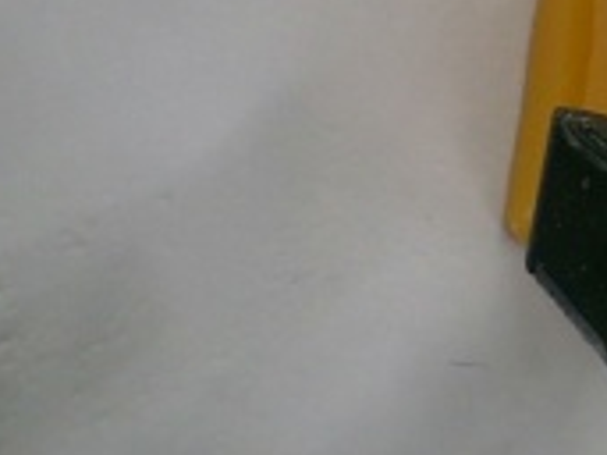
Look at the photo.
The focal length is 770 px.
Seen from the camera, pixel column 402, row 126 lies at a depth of 17.7 centimeters.
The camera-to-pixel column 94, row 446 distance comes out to 13.2 centimeters.
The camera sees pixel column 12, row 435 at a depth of 12.9 centimeters.
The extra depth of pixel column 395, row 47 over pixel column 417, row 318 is 2.4 centimeters.
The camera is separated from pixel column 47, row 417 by 13.1 centimeters.
